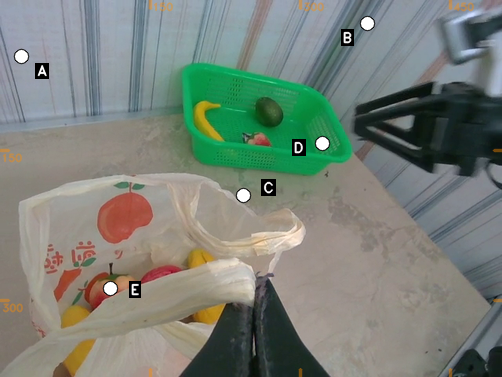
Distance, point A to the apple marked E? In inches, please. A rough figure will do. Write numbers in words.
Sixteen inches.
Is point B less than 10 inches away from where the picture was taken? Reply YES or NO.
NO.
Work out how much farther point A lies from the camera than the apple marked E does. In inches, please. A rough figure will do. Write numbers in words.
Five inches.
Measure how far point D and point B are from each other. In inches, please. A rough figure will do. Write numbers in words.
Fourteen inches.
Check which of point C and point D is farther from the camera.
Point D.
